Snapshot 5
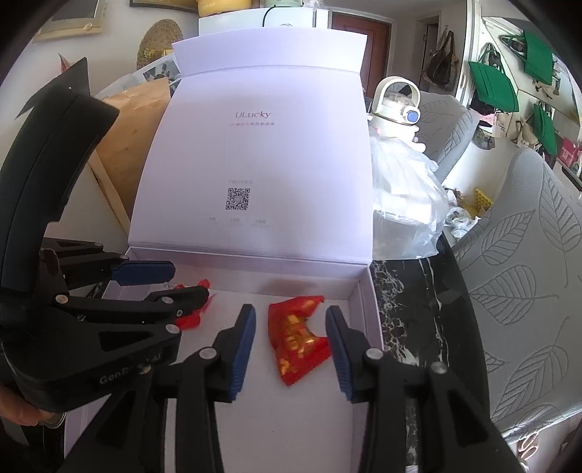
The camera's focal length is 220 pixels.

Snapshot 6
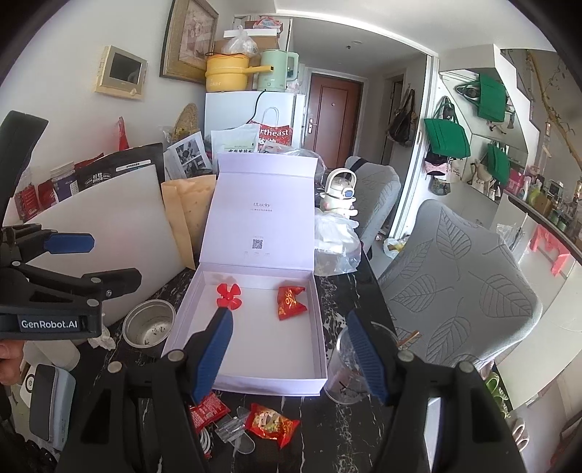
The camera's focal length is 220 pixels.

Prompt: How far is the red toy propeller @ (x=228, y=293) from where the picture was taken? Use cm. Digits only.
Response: 39.0

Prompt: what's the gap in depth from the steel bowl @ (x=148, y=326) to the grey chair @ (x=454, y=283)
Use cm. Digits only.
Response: 8.2

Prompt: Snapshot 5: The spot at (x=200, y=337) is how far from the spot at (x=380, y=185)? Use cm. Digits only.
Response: 20.9

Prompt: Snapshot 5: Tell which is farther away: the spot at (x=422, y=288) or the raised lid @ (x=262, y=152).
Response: spot at (x=422, y=288)

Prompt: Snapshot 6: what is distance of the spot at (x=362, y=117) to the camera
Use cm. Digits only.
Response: 322.7

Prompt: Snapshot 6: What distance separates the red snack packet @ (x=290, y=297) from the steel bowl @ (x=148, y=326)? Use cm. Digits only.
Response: 26.4

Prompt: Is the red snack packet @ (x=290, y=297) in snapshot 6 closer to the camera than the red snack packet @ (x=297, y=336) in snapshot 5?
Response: no

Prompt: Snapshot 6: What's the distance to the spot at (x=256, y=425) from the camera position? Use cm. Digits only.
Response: 20.9

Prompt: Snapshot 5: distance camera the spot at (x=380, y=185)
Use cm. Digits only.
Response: 17.9

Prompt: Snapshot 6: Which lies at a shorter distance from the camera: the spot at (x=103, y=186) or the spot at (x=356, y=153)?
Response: spot at (x=103, y=186)

